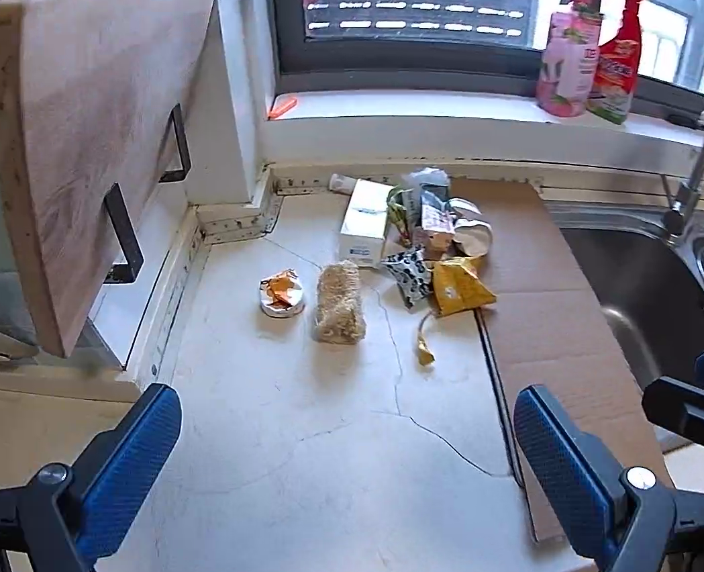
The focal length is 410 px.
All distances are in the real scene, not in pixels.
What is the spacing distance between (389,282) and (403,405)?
15.9cm

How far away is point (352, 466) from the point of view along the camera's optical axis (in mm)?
334

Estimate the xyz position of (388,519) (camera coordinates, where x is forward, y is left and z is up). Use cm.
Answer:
(30.0, -3.1, -19.1)

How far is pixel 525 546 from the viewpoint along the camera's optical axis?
272mm

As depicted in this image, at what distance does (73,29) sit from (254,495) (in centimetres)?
34.9

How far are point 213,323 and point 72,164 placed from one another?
29.0 cm

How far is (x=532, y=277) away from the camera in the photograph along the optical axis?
1.563ft

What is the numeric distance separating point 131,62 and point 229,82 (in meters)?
0.230

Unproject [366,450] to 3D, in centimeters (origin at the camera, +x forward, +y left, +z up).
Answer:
(34.5, -1.3, -14.4)

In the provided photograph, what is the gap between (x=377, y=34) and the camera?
0.625 metres

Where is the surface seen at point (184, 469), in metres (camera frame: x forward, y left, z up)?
(0.326, 0.149, -0.167)

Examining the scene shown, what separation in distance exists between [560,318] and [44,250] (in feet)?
1.564

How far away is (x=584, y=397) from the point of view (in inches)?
14.18

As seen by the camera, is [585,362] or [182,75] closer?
[182,75]

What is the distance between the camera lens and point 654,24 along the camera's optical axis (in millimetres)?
552

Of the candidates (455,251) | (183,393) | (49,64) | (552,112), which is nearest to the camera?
(49,64)

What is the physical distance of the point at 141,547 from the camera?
10.59 inches

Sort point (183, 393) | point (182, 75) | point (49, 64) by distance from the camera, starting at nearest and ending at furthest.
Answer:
point (49, 64) → point (182, 75) → point (183, 393)

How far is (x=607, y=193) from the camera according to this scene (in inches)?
25.12

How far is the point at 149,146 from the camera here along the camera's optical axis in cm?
30.5

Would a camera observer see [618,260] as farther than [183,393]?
Yes

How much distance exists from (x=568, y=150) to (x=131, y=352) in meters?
0.693

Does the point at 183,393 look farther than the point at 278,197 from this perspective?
No
